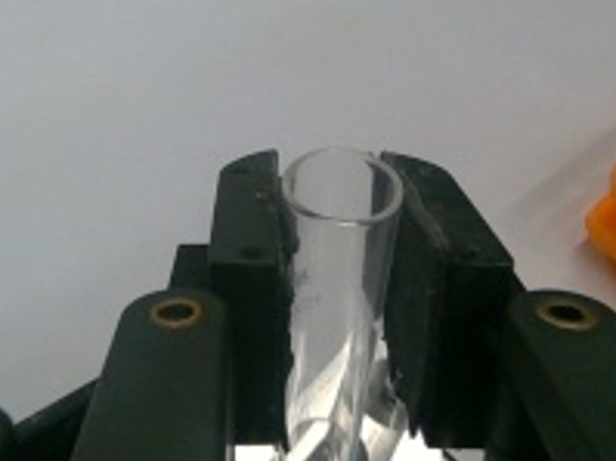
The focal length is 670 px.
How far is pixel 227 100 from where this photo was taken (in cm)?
32.7

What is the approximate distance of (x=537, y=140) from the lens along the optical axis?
0.343m

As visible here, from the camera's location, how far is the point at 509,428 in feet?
0.259

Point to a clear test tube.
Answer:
(332, 295)

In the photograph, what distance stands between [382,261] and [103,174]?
21.4 cm

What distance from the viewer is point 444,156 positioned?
324mm

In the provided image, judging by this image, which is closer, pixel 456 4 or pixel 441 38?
pixel 441 38

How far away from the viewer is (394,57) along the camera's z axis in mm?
379

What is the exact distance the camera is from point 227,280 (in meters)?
0.079

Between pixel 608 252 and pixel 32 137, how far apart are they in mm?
246

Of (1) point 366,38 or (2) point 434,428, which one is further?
(1) point 366,38

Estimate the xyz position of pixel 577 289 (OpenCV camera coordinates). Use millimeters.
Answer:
(107, 23, 277)

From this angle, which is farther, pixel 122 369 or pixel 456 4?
pixel 456 4

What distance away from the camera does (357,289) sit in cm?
8.9

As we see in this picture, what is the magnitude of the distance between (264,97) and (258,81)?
0.014 metres

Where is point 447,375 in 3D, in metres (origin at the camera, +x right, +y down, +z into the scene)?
(0.017, 0.018, 0.084)

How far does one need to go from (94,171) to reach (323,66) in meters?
0.144

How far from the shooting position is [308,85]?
0.347 m
